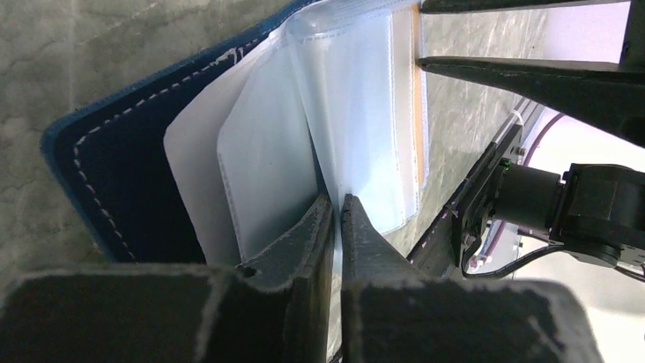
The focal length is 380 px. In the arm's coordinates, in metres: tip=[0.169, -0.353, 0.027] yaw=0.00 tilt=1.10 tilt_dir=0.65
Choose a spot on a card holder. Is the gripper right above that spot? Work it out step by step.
Card holder: pixel (107, 181)
Spot straight below the gripper: (308, 191)
Error right in the picture: about -0.075 m
Error up in the picture: about 0.031 m
Picture right, in the arm's axes = (cos(yaw), sin(yaw)) = (cos(0.00), sin(0.00)) = (1.000, 0.000)
Picture up, in the arm's axes = (-sin(yaw), cos(yaw)) = (0.000, 1.000)
Move = error right * picture right + error up * picture up = -0.075 * (1.000, 0.000) + 0.031 * (0.000, 1.000) = (-0.075, 0.031) m
Goal = tip + move = (0.169, -0.353) + (-0.075, 0.031) = (0.094, -0.322) m
Distance to move = sqrt((-0.075)^2 + 0.031^2) = 0.081 m
Lined up (within 0.02 m)? 0.081 >= 0.02, so no
